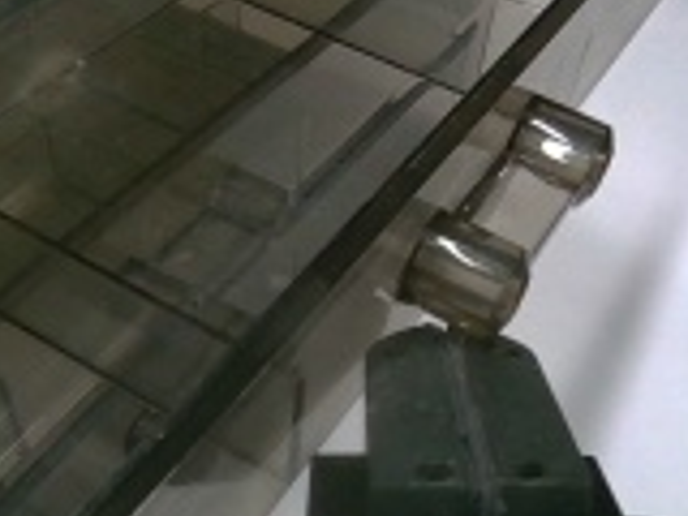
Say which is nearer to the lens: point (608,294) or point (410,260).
Point (410,260)
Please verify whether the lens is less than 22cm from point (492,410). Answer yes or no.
Yes
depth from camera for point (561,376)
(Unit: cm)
20.0cm
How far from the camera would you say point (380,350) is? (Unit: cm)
11.6cm
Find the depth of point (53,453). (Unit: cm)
17.6cm
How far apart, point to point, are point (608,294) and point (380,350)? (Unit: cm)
11.8cm
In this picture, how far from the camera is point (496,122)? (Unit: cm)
12.2cm
